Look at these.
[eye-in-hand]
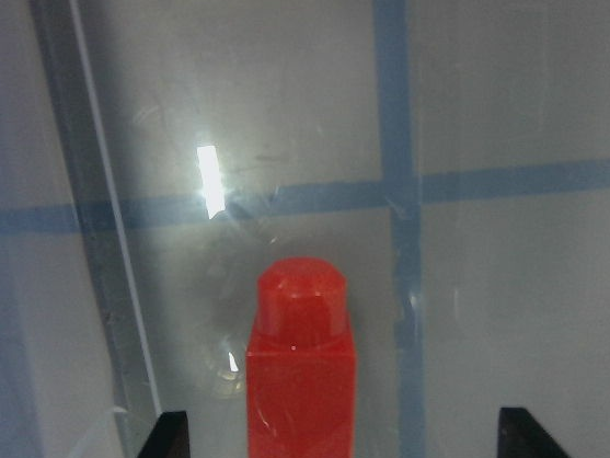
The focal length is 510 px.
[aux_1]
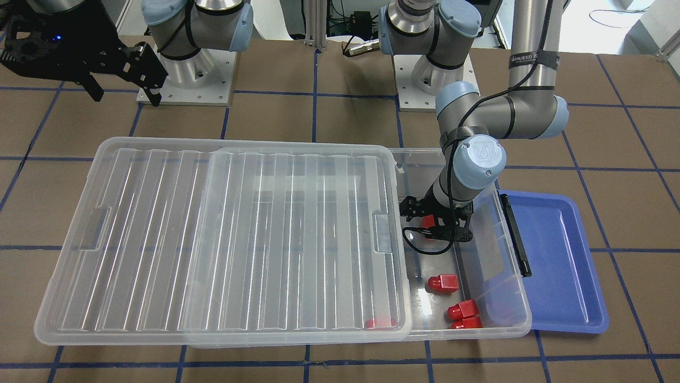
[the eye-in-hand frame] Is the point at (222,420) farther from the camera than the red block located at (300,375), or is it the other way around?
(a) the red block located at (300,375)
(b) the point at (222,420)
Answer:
(b)
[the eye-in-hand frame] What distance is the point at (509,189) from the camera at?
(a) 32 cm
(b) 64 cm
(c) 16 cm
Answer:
(c)
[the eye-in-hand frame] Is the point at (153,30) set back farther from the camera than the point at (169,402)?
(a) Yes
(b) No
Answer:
(b)
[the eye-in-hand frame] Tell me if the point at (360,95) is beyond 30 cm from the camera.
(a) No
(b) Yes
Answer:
(a)
